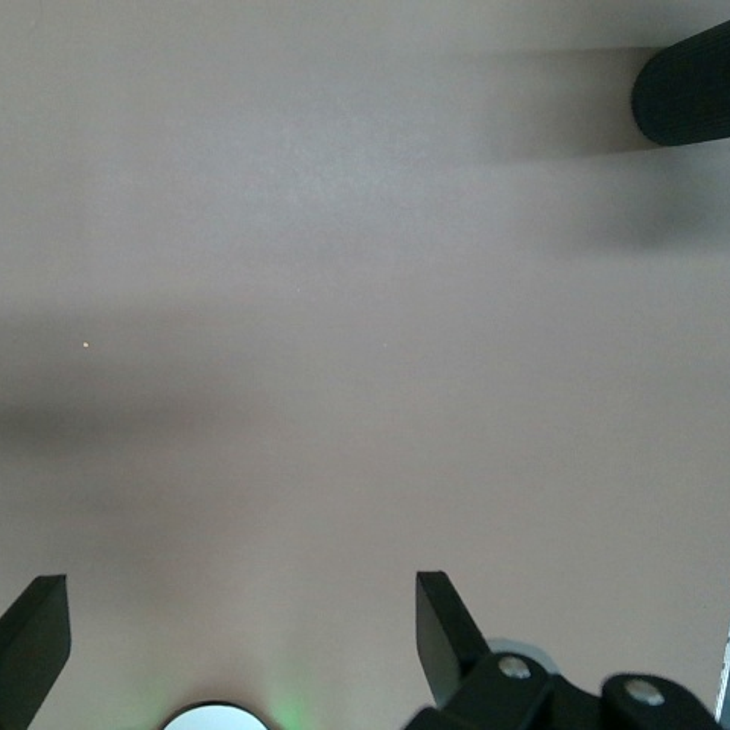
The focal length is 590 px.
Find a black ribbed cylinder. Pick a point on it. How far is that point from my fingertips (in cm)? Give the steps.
Where the fingertips would meet: pixel (243, 581), depth ≈ 16.4 cm
Black ribbed cylinder: pixel (704, 92), depth ≈ 49.8 cm
Forward = object depth - fingertip depth = 49.8 - 16.4 = 33.4 cm
Right of the fingertips ≈ 37.2 cm
Down from the fingertips ≈ -29.5 cm
Total distance = √(forward² + right² + down²) = √(33.4² + 37.2² + (-29.5)²) = 58.0 cm
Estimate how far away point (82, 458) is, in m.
0.635
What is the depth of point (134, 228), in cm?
58.3
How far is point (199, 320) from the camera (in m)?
0.608
